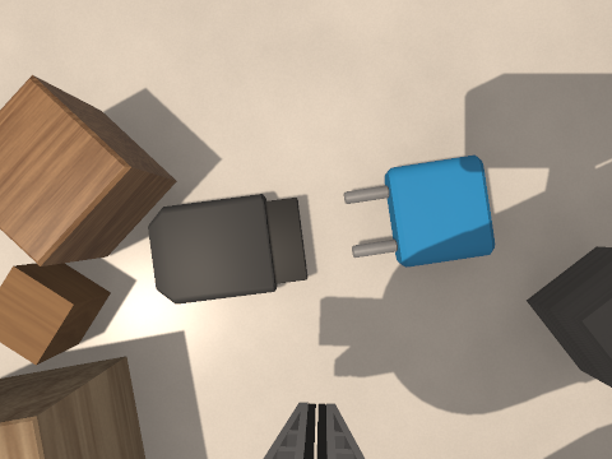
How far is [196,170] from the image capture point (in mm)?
152

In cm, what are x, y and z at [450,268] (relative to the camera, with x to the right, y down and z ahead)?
(5.3, 1.4, 14.9)

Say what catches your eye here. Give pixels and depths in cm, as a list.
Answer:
- plug (226,247): 14.3 cm
- cube (42,310): 13.2 cm

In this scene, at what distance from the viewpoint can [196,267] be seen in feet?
0.469

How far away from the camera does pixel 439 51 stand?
0.148 meters

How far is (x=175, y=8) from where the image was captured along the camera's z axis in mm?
152

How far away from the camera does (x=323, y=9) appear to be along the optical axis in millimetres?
150

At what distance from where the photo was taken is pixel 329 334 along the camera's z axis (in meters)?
0.151

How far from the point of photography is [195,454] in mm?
153

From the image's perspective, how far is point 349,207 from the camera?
0.493 feet

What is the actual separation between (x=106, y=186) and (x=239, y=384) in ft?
0.277

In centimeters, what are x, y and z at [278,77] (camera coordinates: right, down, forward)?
(-1.0, -5.6, 15.1)

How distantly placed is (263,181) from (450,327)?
87 millimetres

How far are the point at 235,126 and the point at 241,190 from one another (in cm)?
2.4

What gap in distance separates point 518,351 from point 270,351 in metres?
0.091
